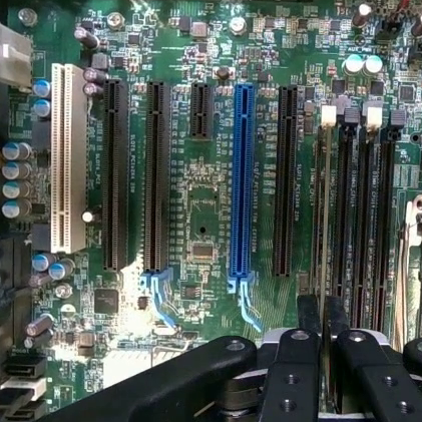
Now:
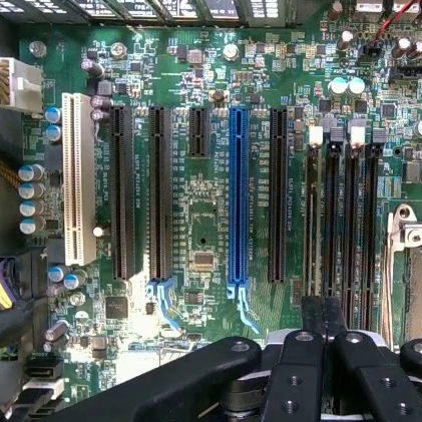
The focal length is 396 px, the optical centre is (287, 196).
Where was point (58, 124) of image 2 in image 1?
[47, 98]
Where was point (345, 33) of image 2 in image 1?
[362, 6]
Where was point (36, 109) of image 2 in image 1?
[24, 82]
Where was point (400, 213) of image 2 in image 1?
[417, 204]
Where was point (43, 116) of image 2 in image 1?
[32, 90]
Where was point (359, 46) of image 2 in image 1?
[376, 22]
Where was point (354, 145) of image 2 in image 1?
[369, 128]
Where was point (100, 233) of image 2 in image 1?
[90, 218]
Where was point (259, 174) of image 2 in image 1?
[265, 159]
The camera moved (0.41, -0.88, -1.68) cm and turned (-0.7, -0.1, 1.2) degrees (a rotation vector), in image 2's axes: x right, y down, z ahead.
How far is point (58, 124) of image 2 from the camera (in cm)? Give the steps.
Match in image 1: (47, 98)
Lens distortion: small
Without the rotation = (47, 98) rotated by (0.7, 0.1, -1.2) degrees = (45, 98)
Disparity in y = 98 − 124 = -26 px
Pixels from centre = 98 − 196 = -98 px
Depth = (focal length × move down − pixels from centre × move ahead) ÷ disparity = (396 × (-0.88) − (-98) × (-1.68)) ÷ (-26) = (-348.48 − 164.64) ÷ (-26) = -513.12 ÷ (-26) = 19.7 cm
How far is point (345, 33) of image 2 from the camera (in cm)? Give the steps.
Match in image 1: (362, 6)
Lens distortion: small
Without the rotation = (362, 6) rotated by (0.7, 0.1, -1.2) degrees = (359, -2)
Disparity in y = -2 − 33 = -35 px
Pixels from centre = -2 − 196 = -198 px
Depth = (focal length × move down − pixels from centre × move ahead) ÷ disparity = (396 × (-0.88) − (-198) × (-1.68)) ÷ (-35) = (-348.48 − 332.64) ÷ (-35) = -681.12 ÷ (-35) = 19.5 cm
